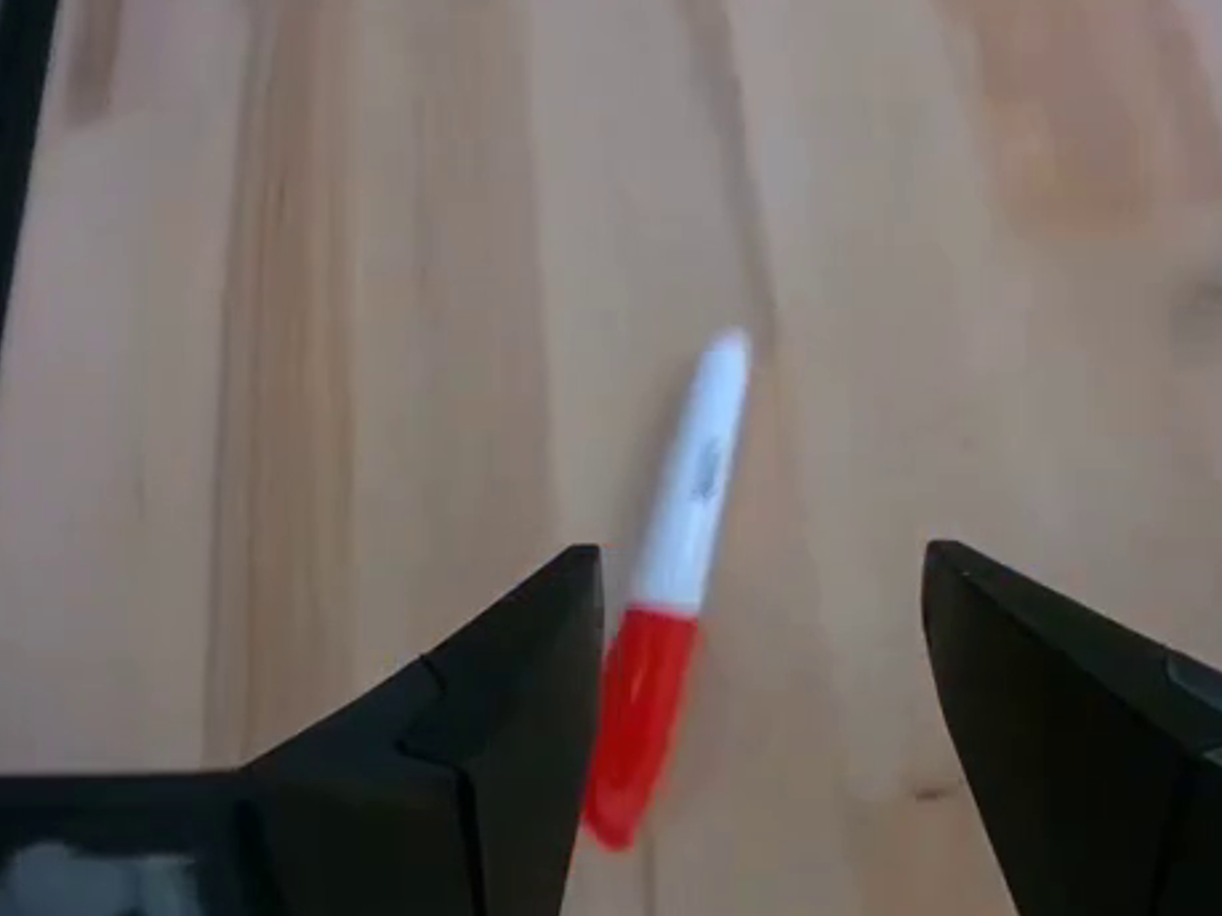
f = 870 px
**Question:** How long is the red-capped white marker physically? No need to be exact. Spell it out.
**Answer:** nine centimetres

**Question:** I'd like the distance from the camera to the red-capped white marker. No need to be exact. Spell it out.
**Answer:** fifteen centimetres

